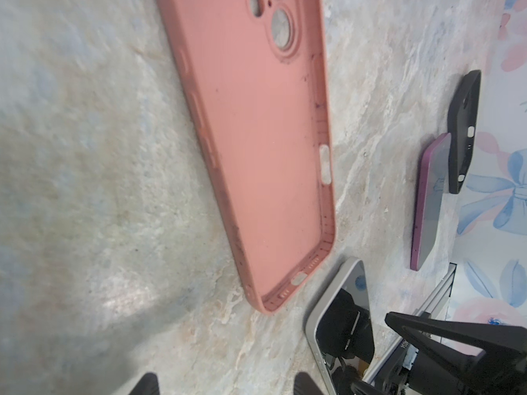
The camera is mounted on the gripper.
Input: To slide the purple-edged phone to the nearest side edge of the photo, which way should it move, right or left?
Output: right
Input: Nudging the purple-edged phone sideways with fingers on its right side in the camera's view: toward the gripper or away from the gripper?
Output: toward the gripper
